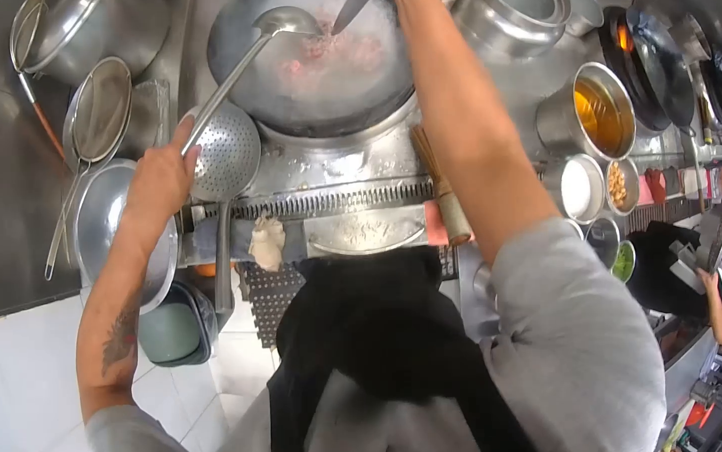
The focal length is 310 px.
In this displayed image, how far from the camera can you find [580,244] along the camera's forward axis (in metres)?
0.198

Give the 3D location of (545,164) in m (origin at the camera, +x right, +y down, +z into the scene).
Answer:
(0.516, -0.162, 0.731)

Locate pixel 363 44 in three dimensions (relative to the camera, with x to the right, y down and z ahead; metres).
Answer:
(0.007, -0.356, 0.529)

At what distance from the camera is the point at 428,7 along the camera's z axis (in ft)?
0.830

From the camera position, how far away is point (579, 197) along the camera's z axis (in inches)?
22.62

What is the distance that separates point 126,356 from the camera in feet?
0.818

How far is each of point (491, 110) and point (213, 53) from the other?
50.8cm

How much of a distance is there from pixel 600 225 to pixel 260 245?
0.887m

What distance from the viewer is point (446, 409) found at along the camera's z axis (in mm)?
188

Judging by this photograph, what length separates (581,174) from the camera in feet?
1.884

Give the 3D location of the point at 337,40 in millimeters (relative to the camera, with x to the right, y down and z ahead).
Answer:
(-42, -361, 521)

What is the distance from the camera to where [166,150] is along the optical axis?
31.1 centimetres

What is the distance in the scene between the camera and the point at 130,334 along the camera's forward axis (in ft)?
0.847

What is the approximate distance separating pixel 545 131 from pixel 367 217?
567mm

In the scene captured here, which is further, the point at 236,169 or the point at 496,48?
the point at 496,48

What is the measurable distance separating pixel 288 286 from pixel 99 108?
44.56 inches

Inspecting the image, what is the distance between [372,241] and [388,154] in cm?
23.1

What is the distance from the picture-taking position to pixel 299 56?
21.37 inches

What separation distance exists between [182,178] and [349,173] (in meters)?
0.446
